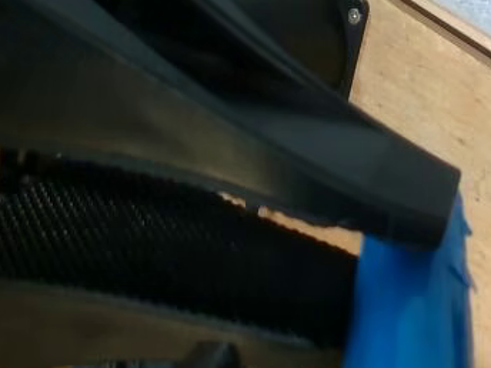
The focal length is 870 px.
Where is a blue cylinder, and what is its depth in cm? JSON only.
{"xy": [408, 358], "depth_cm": 10.7}
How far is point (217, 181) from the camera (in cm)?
12.2
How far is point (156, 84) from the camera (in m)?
0.116
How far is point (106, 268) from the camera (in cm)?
13.4
